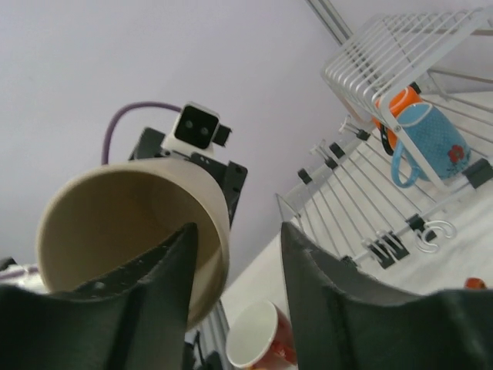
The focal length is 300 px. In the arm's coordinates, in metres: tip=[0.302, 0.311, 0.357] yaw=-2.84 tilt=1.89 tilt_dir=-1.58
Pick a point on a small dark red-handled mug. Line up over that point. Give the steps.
Small dark red-handled mug: pixel (266, 347)
Going straight down, the gripper lands: below the picture
Offset right in the picture ≈ -0.184 m
Offset up in the picture ≈ 0.172 m
Picture right, in the arm's axes = (cos(yaw), sin(yaw)) = (cos(-2.84), sin(-2.84)) = (-0.955, -0.297)
Picture up, in the arm's axes = (-sin(yaw), cos(yaw)) = (0.297, -0.955)
Move = offset right × picture right + offset up × picture up = -0.184 × (-0.955, -0.297) + 0.172 × (0.297, -0.955) = (0.227, -0.110) m
New position = tip + move = (0.302, 0.311) + (0.227, -0.110) = (0.529, 0.201) m
Distance to move = √(0.227² + (-0.110)²) = 0.252 m
Lined up already (within 0.02 m)? 0.252 ≥ 0.02, so no
